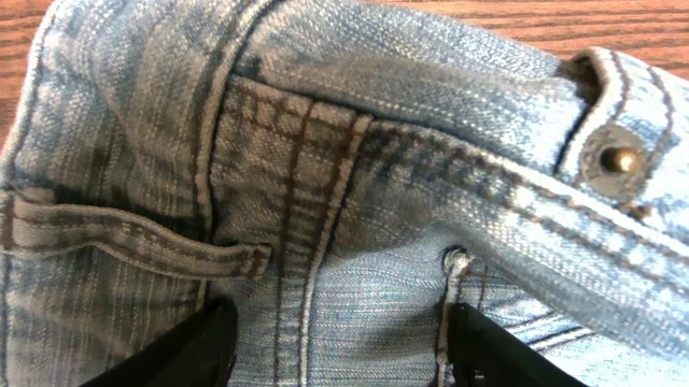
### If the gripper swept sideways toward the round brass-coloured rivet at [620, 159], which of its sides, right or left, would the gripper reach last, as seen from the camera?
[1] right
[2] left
[1] right

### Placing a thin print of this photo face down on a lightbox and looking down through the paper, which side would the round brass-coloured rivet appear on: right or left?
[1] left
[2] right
[1] left

